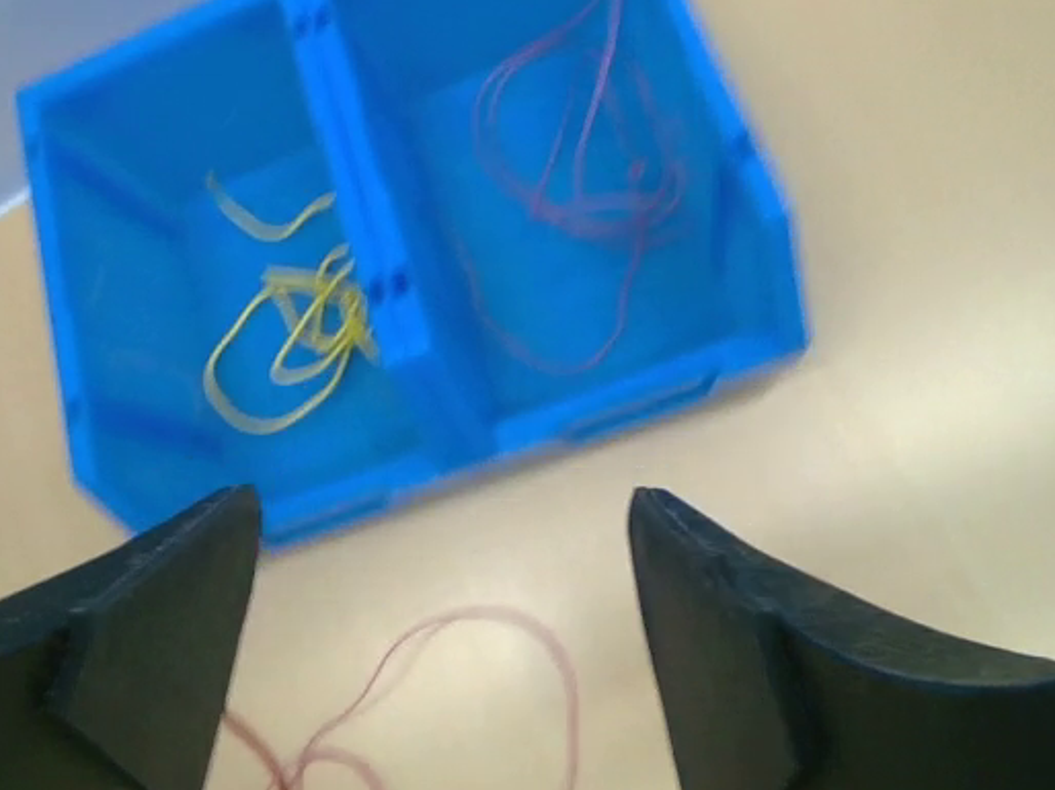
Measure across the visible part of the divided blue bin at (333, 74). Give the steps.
Physical size ≈ 29.8 cm
Edge pixels: (54, 328), (730, 97)
Apparent size = sqrt((730 - 54)^2 + (328 - 97)^2) = 714 px
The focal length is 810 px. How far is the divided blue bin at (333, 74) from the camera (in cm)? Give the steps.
Depth = focal length * physical size / apparent size = 810 * 29.8 / 714 = 33.8 cm
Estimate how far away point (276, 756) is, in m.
0.400
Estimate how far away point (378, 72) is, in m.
0.415
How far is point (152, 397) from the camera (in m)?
0.392
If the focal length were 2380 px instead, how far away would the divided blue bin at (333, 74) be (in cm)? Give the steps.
Depth = focal length * physical size / apparent size = 2380 * 29.8 / 714 = 99.3 cm
